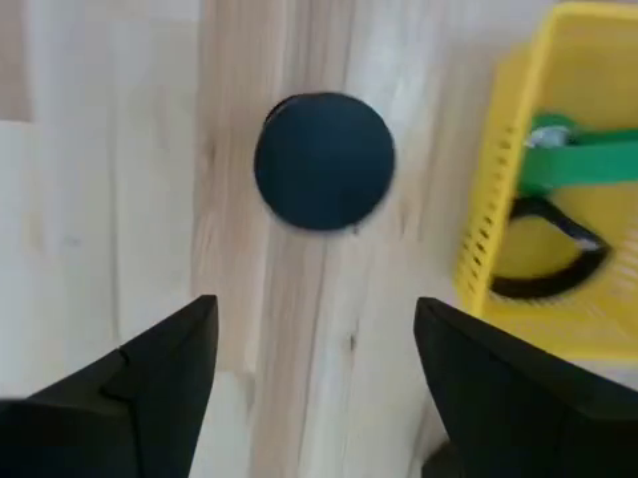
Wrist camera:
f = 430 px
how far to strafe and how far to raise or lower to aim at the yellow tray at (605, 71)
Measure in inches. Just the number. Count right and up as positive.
+6.0, +2.4

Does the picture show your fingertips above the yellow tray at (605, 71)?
no

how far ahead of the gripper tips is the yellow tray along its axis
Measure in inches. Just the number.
5.3

